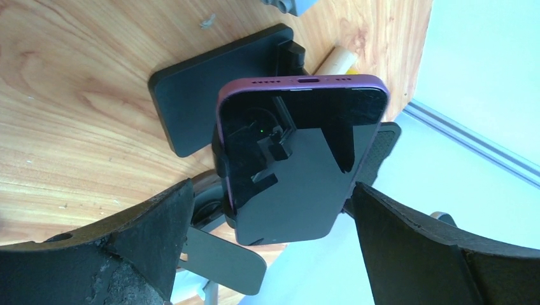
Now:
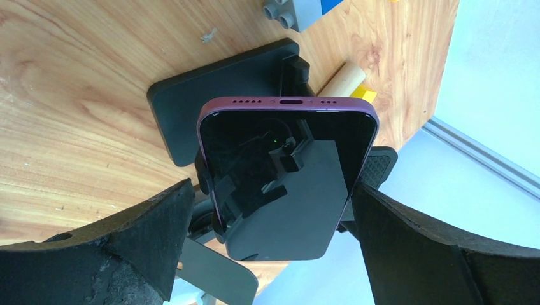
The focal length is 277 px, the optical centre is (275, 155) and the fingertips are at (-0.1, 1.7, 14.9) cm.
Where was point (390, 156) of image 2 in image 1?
[394, 131]
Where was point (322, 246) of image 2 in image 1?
[326, 226]
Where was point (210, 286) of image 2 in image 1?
[215, 274]
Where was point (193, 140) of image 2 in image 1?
[196, 129]
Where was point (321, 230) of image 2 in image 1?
[324, 213]
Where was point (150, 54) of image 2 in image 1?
[151, 42]
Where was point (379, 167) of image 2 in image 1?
[383, 142]
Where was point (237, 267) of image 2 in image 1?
[244, 252]
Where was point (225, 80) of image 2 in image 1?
[224, 67]
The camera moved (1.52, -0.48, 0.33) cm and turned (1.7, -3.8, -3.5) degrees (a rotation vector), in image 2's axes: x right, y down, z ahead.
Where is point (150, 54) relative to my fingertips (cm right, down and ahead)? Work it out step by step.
Same point in image 1: (151, 42)
Lens distortion: small
Corrected for the turn = (151, 42) rotated by (-1.7, 3.8, 3.5) degrees = (180, 48)
Parallax in x = 180 - 150 = 30 px
Pixels from centre = 180 - 275 = -95 px
Depth = (focal length × move right - pixels from centre × move ahead) / parallax = (277 × 1.52 - (-95) × 0.33) / 30 = (421.04 - (-31.35)) / 30 = 452.39 / 30 = 15.1 cm
Right of the camera = (x - centre x) × depth / focal length = (150 - 275) × 15.1 / 277 = -6.8 cm
Down from the camera = (y - centre y) × depth / focal length = (54 - 155) × 15.1 / 277 = -5.5 cm
Offset = (right, down, depth) - fingertips = (-6.8, -5.5, 15.1) - (-0.1, 1.7, 14.9) = (-6.7, -7.2, 0.2) cm
Between the fingers? no
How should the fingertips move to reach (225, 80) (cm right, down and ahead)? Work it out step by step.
Same point in image 1: (224, 67)
Lens distortion: small
Corrected for the turn = (224, 67) rotated by (-1.7, 3.8, 3.5) degrees = (248, 74)
Parallax in x = 248 - 225 = 23 px
Pixels from centre = 248 - 275 = -27 px
Depth = (focal length × move right - pixels from centre × move ahead) / parallax = (277 × 1.52 - (-27) × 0.33) / 23 = (421.04 - (-8.91)) / 23 = 429.95 / 23 = 18.7 cm
Right of the camera = (x - centre x) × depth / focal length = (225 - 275) × 18.7 / 277 = -3.4 cm
Down from the camera = (y - centre y) × depth / focal length = (80 - 155) × 18.7 / 277 = -5.1 cm
Offset = (right, down, depth) - fingertips = (-3.4, -5.1, 18.7) - (-0.1, 1.7, 14.9) = (-3.3, -6.8, 3.8) cm
Between the fingers? no
